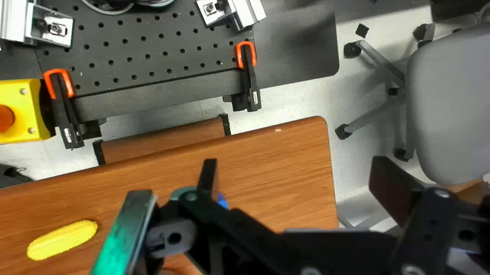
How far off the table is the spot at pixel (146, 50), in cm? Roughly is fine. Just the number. 0
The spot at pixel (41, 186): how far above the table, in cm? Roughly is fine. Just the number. 0
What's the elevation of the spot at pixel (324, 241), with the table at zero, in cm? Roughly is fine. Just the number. 37
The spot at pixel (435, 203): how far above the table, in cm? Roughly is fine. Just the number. 37
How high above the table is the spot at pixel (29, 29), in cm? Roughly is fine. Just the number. 2
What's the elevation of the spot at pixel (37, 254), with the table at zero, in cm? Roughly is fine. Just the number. 3
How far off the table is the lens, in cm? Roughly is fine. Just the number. 45
